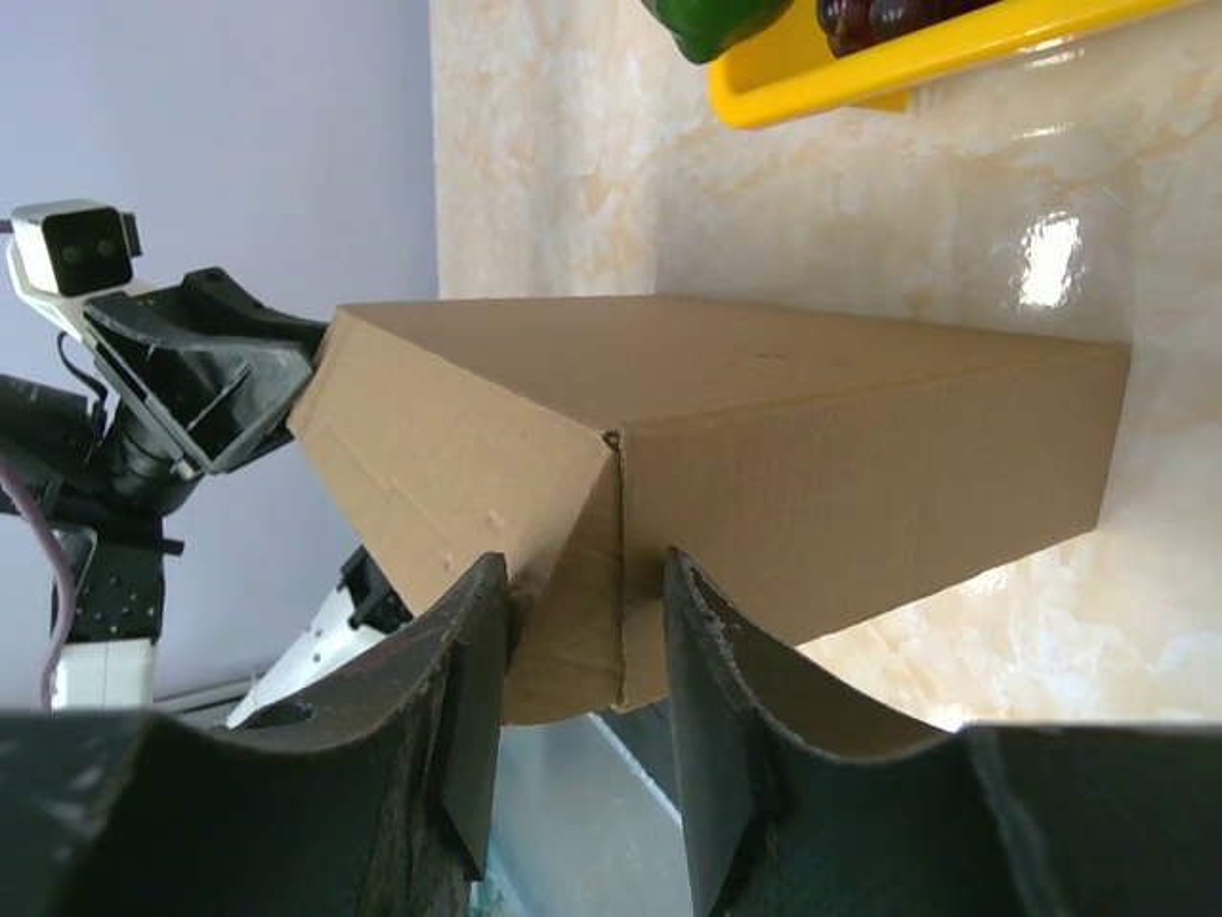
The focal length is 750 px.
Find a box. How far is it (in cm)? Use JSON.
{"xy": [842, 463], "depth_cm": 17.0}
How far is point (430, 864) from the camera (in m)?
0.07
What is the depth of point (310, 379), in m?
0.32
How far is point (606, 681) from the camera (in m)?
0.15
